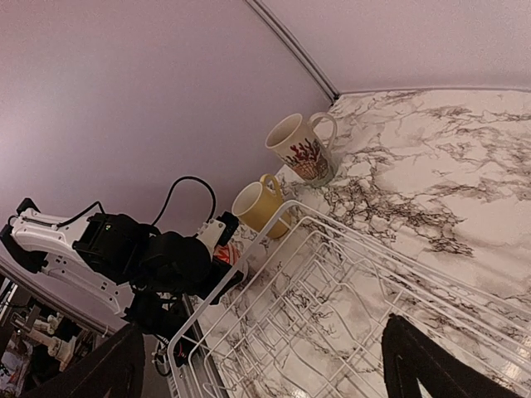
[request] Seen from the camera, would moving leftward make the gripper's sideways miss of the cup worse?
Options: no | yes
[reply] yes
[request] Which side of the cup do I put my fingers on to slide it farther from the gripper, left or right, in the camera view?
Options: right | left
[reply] left
